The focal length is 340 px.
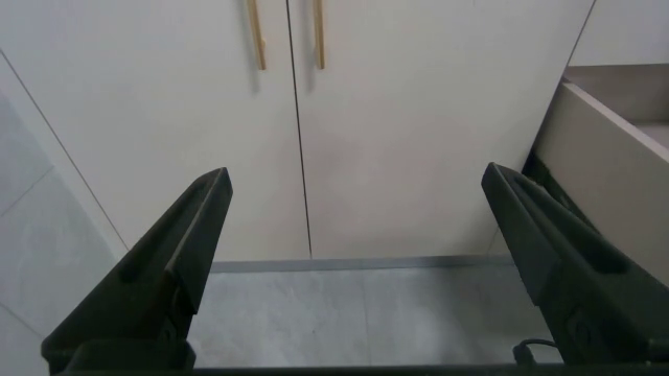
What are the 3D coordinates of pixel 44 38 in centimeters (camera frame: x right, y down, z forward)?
(-38.2, -20.8, 44.7)

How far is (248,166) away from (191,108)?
13.1cm

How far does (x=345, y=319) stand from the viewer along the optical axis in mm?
776

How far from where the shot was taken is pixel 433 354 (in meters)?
0.708

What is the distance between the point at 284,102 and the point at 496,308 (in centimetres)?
66.9

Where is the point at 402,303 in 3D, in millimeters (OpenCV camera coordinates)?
(169, 260, 803)

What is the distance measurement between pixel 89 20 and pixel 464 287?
881 millimetres

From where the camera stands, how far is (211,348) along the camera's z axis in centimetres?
72.7

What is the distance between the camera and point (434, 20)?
440 mm

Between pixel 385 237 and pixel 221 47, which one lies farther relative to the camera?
pixel 385 237

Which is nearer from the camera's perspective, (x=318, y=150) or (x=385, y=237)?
(x=318, y=150)

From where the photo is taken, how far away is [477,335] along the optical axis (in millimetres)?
736

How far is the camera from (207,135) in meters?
0.547

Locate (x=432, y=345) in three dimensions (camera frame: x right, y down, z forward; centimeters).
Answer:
(21.6, 32.5, 72.3)

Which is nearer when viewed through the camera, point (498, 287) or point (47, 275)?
point (47, 275)

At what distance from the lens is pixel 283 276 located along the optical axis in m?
0.866

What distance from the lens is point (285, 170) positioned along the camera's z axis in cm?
59.6

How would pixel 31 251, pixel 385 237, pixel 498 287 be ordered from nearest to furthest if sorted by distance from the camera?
pixel 31 251 < pixel 385 237 < pixel 498 287

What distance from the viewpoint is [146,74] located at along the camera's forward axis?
0.480 m

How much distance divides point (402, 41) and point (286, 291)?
62.0 centimetres

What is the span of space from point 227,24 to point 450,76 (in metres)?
0.317

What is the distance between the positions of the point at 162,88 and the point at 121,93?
6.3 cm

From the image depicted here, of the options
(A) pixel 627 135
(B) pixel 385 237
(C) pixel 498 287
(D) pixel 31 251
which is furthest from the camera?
(C) pixel 498 287
